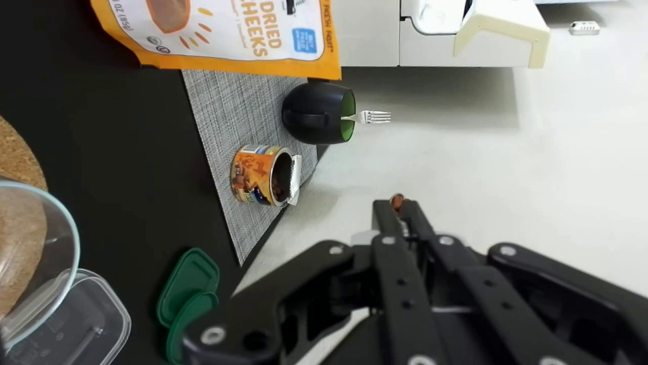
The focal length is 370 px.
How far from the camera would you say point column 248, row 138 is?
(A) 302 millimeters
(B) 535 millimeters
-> (B)
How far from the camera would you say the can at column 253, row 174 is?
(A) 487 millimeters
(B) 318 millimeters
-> (A)
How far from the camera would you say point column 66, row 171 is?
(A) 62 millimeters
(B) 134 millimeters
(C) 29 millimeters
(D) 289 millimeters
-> (D)
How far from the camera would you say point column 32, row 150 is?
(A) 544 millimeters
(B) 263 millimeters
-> (B)
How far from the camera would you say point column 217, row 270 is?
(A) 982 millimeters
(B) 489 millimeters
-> (B)
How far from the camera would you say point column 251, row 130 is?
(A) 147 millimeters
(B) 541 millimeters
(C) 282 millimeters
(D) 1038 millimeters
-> (B)
